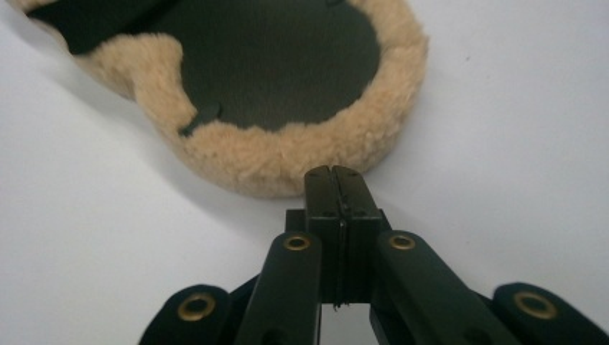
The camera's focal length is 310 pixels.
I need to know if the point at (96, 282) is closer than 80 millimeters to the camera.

no

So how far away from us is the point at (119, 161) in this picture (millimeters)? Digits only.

147

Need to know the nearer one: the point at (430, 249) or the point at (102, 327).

point at (430, 249)

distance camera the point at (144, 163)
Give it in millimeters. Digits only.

146

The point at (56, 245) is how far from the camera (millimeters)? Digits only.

131

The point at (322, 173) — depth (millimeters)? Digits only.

97

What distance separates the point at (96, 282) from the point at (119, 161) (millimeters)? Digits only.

55

